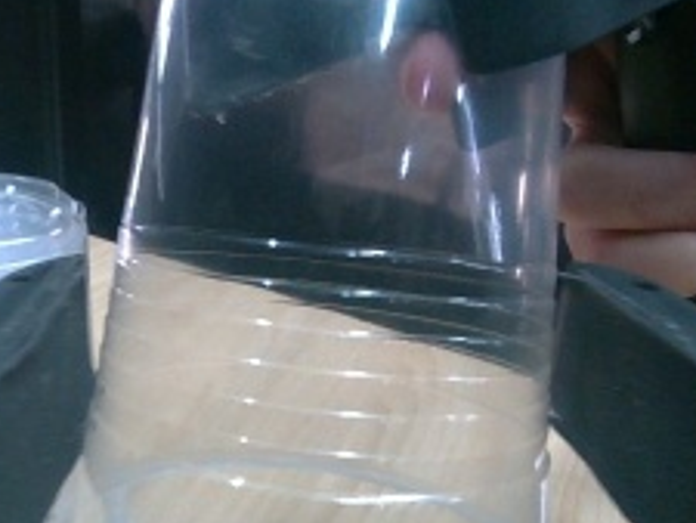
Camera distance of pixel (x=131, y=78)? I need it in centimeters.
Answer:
I'd estimate 150 cm.
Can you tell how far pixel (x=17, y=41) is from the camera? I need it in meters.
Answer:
1.28 m from the camera.
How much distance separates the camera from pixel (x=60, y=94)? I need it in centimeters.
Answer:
Roughly 135 cm.
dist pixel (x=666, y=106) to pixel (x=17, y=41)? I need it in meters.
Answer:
About 1.39 m.
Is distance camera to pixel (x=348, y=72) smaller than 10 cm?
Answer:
Yes.
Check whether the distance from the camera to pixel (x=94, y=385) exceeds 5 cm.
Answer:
Yes.
